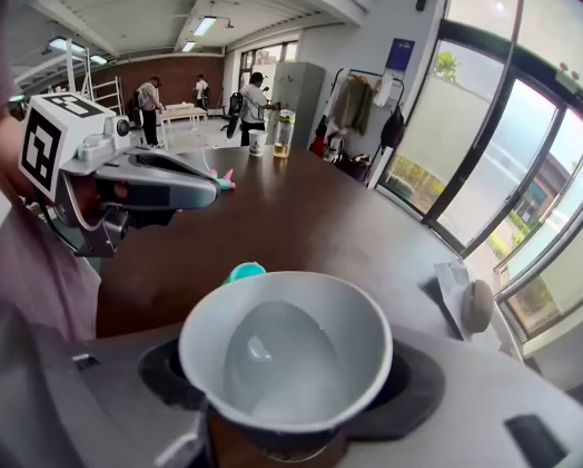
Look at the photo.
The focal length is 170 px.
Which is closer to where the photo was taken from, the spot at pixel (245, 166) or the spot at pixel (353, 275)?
spot at pixel (353, 275)
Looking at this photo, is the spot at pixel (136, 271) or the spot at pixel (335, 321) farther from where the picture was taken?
spot at pixel (136, 271)
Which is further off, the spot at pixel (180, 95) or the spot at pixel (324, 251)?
spot at pixel (180, 95)
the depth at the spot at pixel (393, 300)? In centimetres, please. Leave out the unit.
27.7
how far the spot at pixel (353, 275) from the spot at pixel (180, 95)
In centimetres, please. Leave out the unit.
776.3
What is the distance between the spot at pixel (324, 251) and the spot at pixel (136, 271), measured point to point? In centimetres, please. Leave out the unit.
34.4
